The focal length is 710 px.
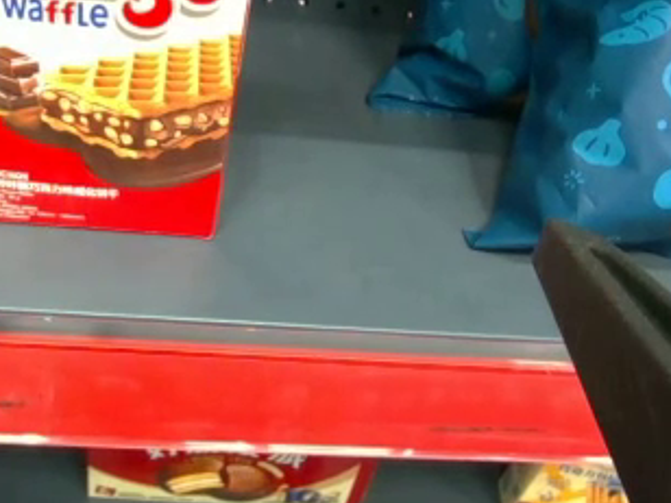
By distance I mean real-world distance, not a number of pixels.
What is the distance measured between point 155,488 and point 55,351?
1.540ft

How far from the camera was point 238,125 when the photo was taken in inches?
15.44

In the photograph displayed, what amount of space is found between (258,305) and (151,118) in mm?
86

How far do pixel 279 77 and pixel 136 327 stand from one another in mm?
233

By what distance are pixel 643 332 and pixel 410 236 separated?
0.240m

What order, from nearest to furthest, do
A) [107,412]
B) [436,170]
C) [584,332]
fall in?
[584,332], [107,412], [436,170]

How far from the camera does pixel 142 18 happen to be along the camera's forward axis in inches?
9.81

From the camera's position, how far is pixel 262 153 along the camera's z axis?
37.3 cm

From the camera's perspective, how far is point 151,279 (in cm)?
28.2

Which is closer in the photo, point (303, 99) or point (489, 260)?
point (489, 260)

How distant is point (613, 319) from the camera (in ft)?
0.361

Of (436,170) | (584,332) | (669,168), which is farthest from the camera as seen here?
(436,170)

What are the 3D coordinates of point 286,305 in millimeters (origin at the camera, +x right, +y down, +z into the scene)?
(-21, 22, 287)

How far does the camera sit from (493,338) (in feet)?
0.981

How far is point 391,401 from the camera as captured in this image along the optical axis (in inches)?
11.55

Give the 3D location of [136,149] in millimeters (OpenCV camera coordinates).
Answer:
(-82, -41, 282)

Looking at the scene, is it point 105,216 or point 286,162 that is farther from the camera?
point 286,162

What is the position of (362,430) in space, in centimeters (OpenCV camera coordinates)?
(1.0, 7.3, 29.6)

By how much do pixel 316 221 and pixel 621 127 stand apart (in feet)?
0.436

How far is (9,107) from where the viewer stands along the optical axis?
10.40 inches

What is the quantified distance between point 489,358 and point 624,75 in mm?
130

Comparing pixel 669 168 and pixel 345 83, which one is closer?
pixel 669 168

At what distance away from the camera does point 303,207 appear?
13.54 inches
